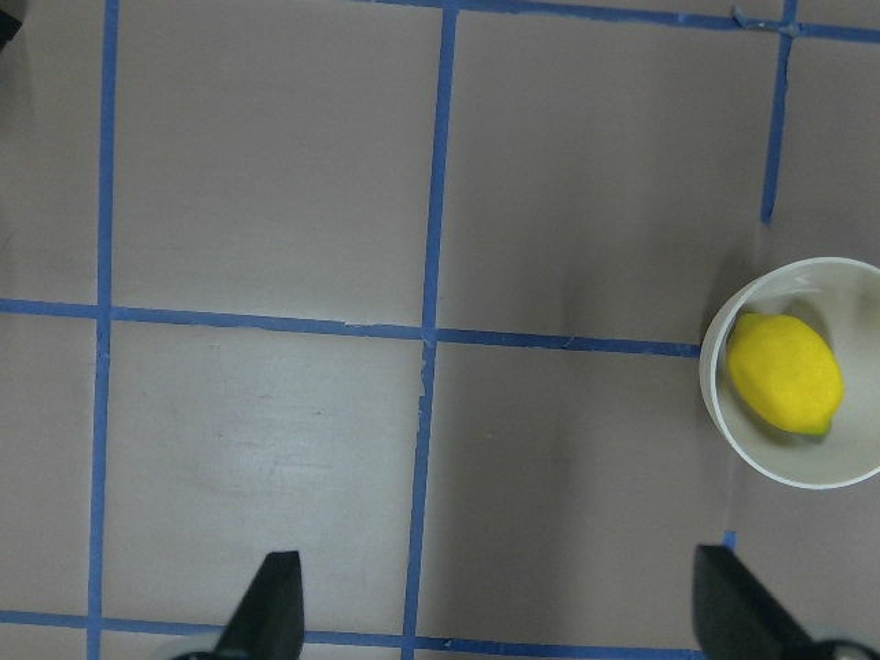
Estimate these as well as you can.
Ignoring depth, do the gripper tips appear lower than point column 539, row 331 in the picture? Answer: Yes.
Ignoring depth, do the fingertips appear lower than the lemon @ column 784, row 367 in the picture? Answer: Yes.
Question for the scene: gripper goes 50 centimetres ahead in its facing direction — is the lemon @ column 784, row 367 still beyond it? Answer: No.
